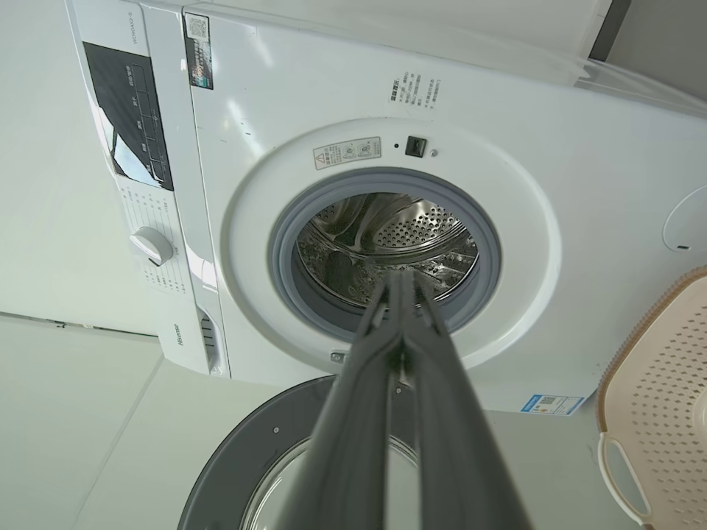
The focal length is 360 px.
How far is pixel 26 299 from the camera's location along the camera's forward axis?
61.33 inches

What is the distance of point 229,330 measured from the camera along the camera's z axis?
641 mm

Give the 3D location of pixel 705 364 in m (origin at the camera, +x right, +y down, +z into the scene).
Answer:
(0.484, 0.139, 0.442)

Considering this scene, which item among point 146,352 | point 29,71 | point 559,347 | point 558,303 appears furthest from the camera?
point 146,352

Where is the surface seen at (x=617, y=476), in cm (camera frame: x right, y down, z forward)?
(34.1, 27.7, 43.1)

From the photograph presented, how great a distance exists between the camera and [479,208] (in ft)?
1.52

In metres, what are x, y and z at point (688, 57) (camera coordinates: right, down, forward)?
(0.591, -0.370, 0.562)

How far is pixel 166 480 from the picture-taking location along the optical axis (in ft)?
3.91

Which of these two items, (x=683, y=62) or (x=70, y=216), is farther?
(x=70, y=216)

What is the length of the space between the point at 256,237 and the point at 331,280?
0.655 ft

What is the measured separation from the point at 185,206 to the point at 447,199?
1.097 ft

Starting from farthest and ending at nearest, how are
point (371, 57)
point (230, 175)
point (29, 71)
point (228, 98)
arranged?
point (29, 71) > point (230, 175) > point (228, 98) > point (371, 57)

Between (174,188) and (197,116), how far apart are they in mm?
106

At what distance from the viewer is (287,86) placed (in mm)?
374

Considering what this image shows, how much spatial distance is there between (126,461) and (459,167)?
137.6cm

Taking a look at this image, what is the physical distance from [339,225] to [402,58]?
2.040 ft

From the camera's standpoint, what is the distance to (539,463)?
0.88 m

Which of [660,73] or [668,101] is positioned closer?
[668,101]

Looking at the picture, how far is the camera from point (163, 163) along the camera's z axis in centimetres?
46.0

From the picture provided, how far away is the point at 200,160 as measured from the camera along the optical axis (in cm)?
44.4

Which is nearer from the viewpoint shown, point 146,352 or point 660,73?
point 660,73

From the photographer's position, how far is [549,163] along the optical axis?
0.39 m

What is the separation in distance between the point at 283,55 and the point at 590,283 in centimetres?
49.1
